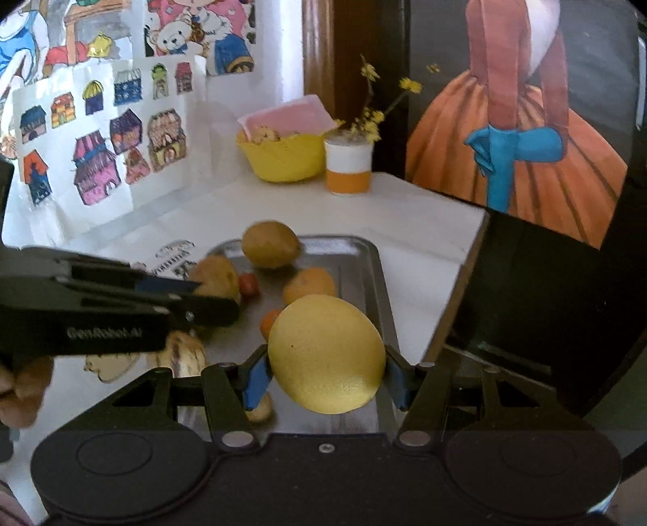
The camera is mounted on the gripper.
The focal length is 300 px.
Identify the one closer to the camera: the spot at (308, 172) or the spot at (250, 318). Answer: The spot at (250, 318)
distance from camera to the spot at (400, 387)? Answer: ~102mm
Looking at this photo, what's the depth of the spot at (507, 251)? Answer: ~731mm
Between the spot at (343, 87) and the spot at (201, 488), which is nearer the lens? Answer: The spot at (201, 488)
